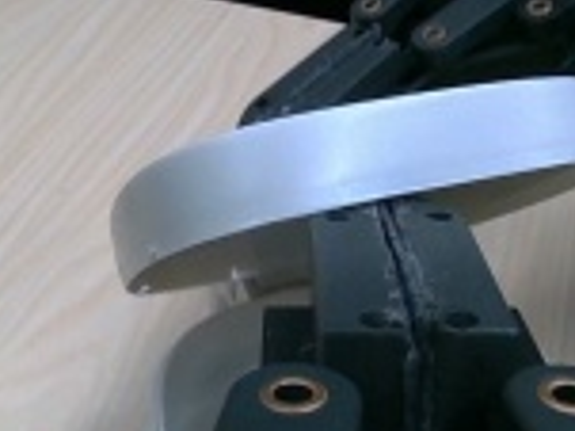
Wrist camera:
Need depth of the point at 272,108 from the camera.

17.6 centimeters.

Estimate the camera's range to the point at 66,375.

28.1 centimeters.

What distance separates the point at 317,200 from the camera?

12.1 centimeters.

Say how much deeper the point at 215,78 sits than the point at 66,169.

6.3 centimeters.

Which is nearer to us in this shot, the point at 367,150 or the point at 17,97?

The point at 367,150.

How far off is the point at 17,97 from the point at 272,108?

27.3 centimeters.

